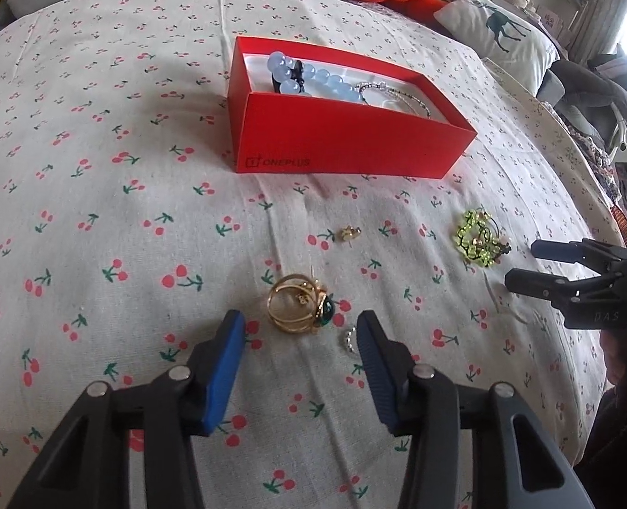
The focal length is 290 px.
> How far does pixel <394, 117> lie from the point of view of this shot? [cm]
~15.7 cm
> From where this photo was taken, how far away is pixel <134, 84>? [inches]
~6.8 in
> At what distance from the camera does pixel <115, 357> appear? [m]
~0.094 m
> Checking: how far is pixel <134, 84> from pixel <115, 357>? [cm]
~21.1 cm
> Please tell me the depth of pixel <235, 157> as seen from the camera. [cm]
~16.1 cm
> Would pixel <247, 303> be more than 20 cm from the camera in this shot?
No
